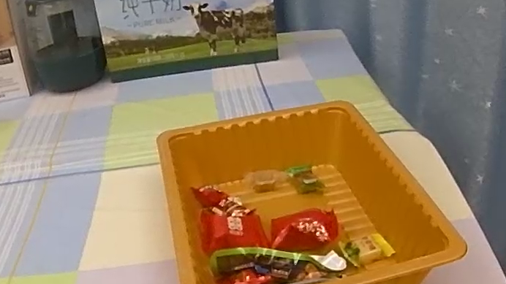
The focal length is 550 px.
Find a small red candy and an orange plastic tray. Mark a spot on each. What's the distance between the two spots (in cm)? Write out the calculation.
Small red candy: at (307, 232), depth ≈ 47.9 cm
Orange plastic tray: at (372, 193), depth ≈ 51.5 cm
Gap in the image plane ≈ 8.2 cm
Depth gap = 51.5 − 47.9 = 3.6 cm
Straight-line distance = √(gap in the image plane² + depth gap²) = √(8.2² + 3.6²) = 9.0 cm
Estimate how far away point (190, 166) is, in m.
0.585
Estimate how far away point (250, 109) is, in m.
0.725
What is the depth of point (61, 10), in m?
0.801
